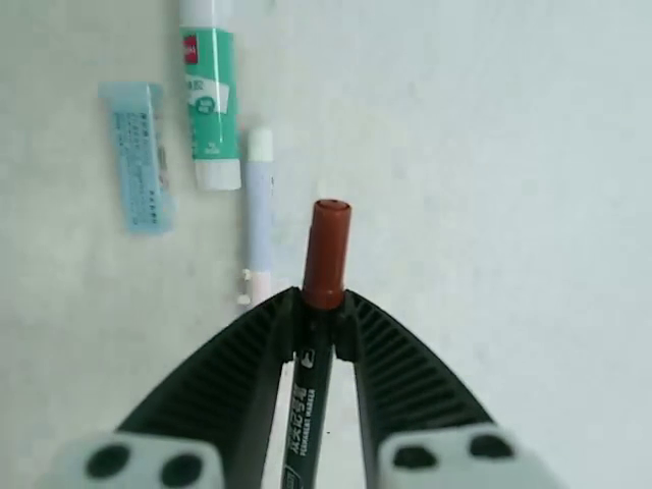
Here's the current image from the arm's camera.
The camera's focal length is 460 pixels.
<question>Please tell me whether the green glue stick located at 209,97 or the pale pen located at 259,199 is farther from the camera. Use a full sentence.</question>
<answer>Depth comparison of the green glue stick located at 209,97 and the pale pen located at 259,199: the farther is the pale pen.</answer>
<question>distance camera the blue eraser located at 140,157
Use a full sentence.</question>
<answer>In this image, the depth of the blue eraser located at 140,157 is roughly 22.0 cm.</answer>
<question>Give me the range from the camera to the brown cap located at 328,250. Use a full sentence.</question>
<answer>Judging by eye, the brown cap located at 328,250 is 12.8 cm from the camera.</answer>
